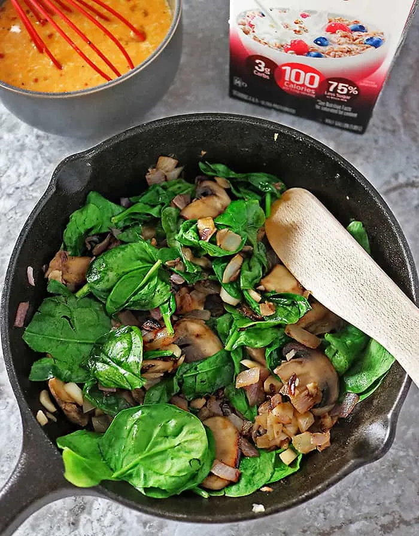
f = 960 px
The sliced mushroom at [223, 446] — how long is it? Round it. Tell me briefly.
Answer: Probably 4 centimetres.
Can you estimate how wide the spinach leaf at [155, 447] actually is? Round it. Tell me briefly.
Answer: Close to 5 centimetres.
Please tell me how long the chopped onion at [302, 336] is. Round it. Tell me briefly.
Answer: Probably 2 centimetres.
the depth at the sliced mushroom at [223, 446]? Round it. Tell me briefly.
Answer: Approximately 50 centimetres.
